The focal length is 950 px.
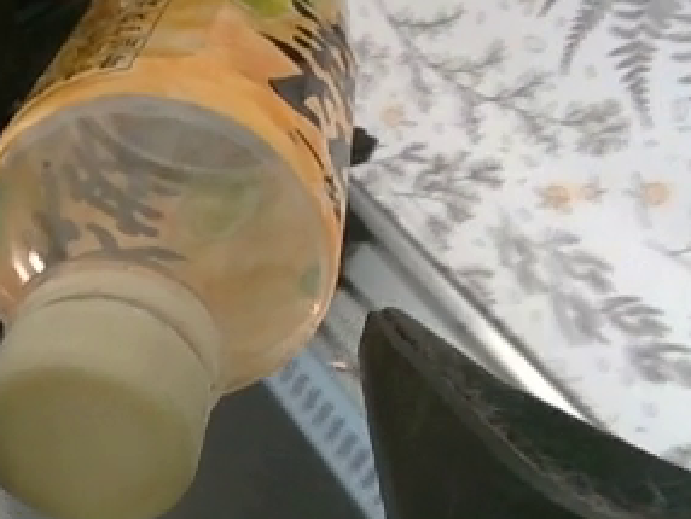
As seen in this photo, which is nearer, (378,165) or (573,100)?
(573,100)

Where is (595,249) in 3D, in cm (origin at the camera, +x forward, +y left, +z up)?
(41.4, -10.1, 0.5)

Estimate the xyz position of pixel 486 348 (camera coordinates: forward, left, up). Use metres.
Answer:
(0.455, -0.062, -0.040)

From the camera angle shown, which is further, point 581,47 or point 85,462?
point 581,47

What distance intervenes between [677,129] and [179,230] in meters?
0.292

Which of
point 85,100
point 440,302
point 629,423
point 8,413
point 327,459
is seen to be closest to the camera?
point 8,413

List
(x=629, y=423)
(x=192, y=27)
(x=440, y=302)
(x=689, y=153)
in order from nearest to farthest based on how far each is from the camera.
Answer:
(x=192, y=27), (x=689, y=153), (x=629, y=423), (x=440, y=302)

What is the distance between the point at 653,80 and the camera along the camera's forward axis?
392 mm

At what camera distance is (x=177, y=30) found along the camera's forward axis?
0.165 metres

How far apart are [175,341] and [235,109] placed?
0.130 ft

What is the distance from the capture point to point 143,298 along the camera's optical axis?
0.399 ft

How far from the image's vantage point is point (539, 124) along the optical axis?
427 millimetres

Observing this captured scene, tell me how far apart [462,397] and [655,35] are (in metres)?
0.320

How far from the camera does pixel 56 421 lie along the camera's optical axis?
11.4 cm

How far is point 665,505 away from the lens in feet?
0.251

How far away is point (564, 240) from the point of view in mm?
424

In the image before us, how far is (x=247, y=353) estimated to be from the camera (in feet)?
0.498

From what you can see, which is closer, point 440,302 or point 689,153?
point 689,153

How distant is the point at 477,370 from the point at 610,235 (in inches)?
12.13

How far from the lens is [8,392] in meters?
0.113

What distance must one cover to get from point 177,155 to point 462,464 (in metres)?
0.065

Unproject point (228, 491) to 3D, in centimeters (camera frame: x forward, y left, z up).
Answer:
(58.9, 7.3, -14.2)

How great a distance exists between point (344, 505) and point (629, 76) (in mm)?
265
